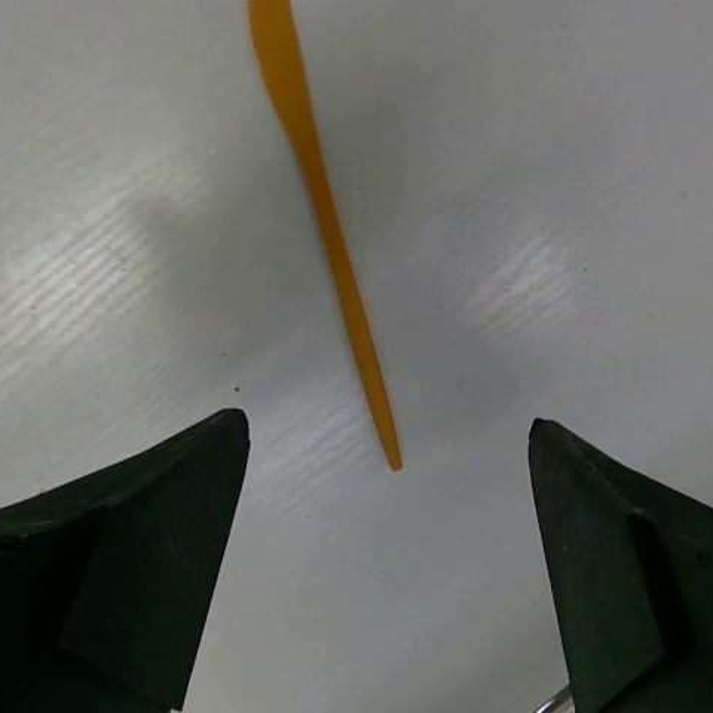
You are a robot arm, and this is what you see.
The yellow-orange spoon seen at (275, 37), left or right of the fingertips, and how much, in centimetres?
3.7 cm to the left, approximately.
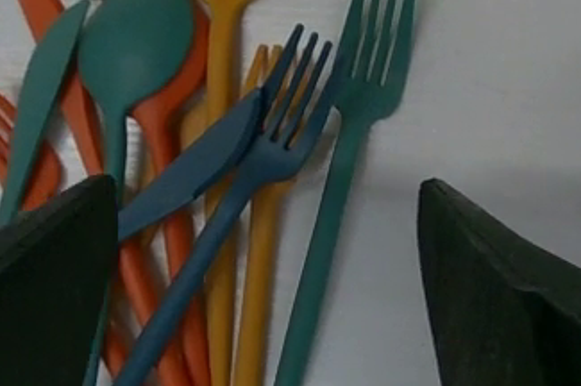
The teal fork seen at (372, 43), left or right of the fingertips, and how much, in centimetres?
3.1 cm to the right, approximately.
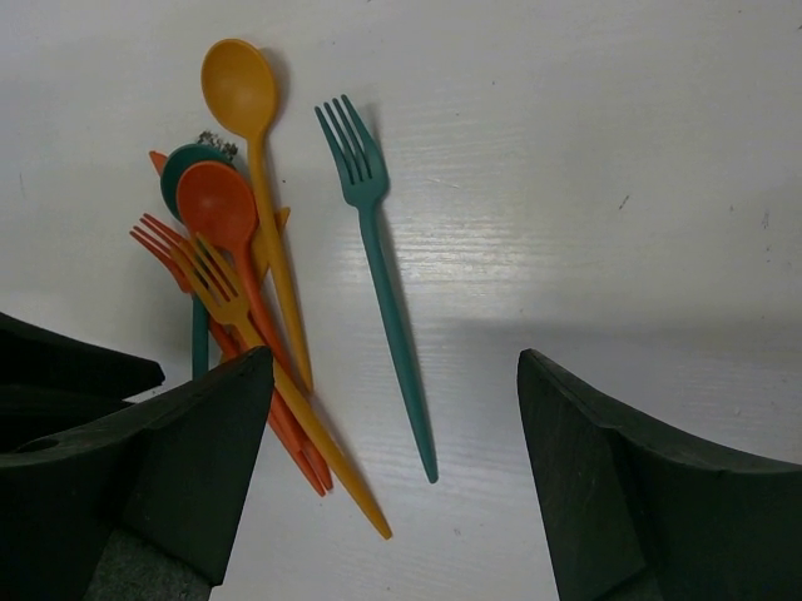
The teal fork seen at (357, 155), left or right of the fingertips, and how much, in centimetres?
2.0 cm to the left, approximately.
